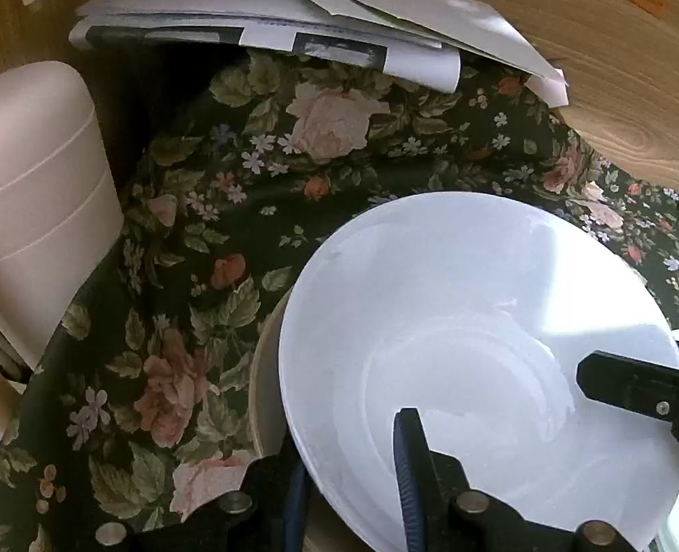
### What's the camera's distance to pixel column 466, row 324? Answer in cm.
16.5 cm

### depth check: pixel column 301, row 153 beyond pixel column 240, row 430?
yes

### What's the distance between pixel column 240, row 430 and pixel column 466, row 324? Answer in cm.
10.7 cm

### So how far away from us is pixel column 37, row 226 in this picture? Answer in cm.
11.6 cm

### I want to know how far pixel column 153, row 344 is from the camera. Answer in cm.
18.0 cm

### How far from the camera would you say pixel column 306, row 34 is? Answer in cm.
18.0 cm

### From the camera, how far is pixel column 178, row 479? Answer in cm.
15.3 cm

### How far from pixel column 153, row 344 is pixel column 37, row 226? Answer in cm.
8.4 cm

